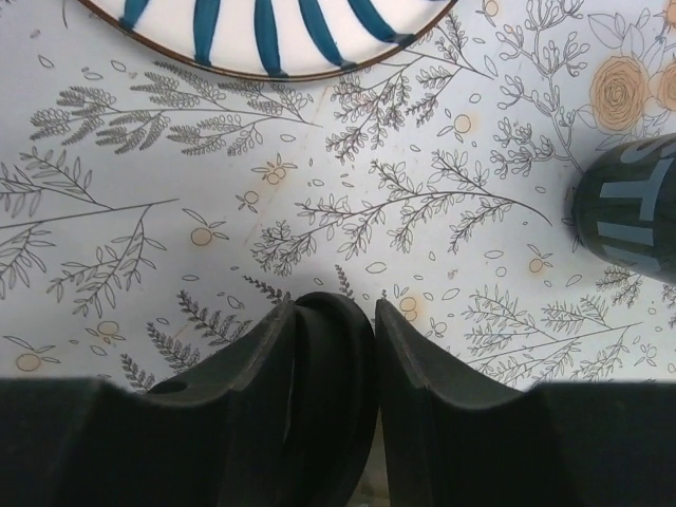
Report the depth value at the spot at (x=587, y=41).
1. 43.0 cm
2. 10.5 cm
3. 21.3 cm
3

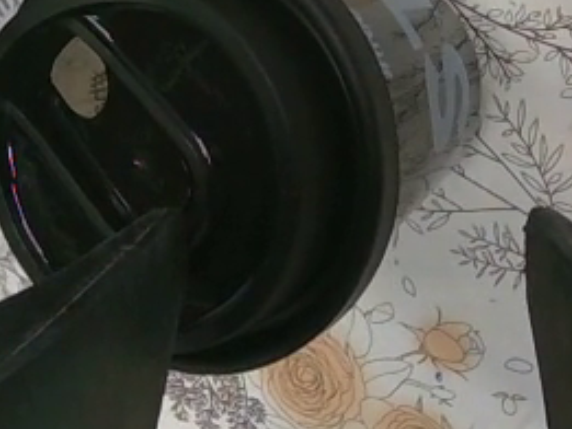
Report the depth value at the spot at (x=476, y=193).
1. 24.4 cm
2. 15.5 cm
1

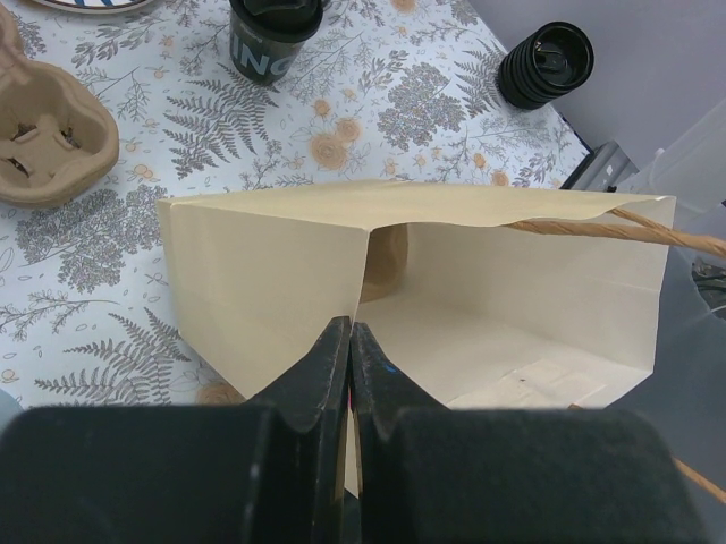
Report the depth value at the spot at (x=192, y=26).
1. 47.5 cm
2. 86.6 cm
1

